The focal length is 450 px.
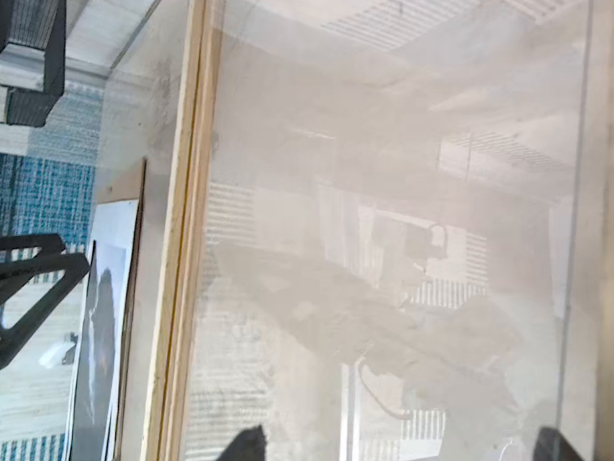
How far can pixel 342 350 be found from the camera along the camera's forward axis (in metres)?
0.187

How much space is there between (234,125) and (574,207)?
0.245 m

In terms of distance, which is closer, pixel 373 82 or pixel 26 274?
pixel 373 82

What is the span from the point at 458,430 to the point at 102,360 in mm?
569

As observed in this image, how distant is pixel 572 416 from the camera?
0.332ft

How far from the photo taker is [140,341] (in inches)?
18.94

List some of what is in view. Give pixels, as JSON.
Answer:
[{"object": "glossy clear pane", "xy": [389, 121]}]

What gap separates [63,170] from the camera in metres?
0.949

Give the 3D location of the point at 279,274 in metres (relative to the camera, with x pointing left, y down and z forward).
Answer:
(0.011, 0.021, 0.239)

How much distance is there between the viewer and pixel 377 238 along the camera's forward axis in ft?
0.563

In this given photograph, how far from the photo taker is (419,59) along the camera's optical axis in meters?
0.157

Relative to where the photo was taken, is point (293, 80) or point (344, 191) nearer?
point (344, 191)

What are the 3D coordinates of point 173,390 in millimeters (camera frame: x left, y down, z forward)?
(90, 106, 356)

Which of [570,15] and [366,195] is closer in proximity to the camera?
[570,15]

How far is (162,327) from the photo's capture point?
14.63 inches

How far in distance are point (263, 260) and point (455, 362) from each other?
142mm

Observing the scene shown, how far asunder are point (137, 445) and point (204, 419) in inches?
7.02

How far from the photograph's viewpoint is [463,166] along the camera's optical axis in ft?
0.447
